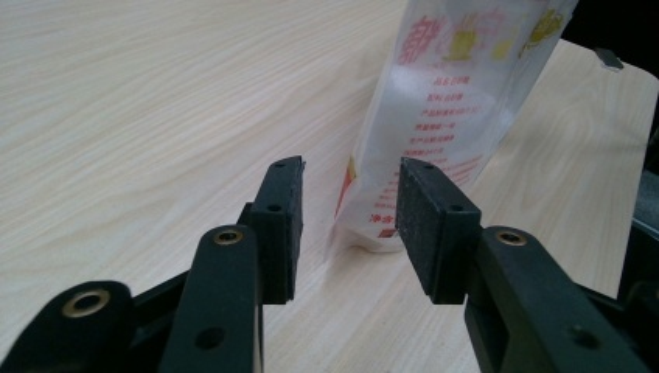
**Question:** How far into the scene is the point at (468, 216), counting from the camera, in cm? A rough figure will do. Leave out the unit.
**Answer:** 7

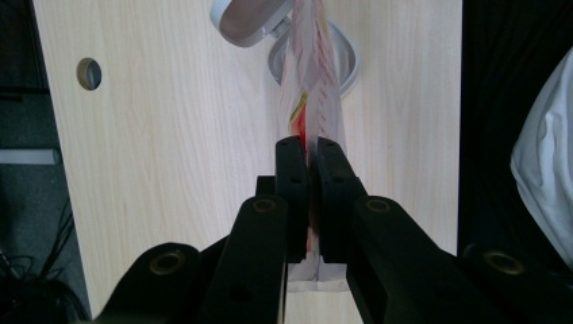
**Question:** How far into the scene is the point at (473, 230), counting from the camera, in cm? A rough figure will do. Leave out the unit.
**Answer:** 42

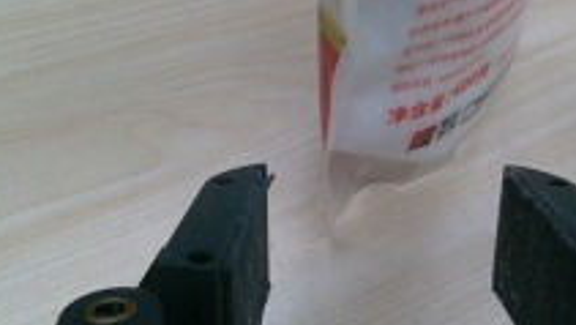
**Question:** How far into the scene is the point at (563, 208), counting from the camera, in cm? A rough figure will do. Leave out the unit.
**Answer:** 9

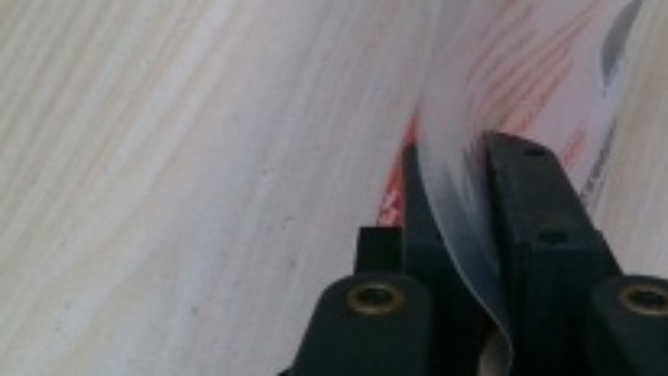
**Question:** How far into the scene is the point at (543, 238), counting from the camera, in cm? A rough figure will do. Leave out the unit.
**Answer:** 8

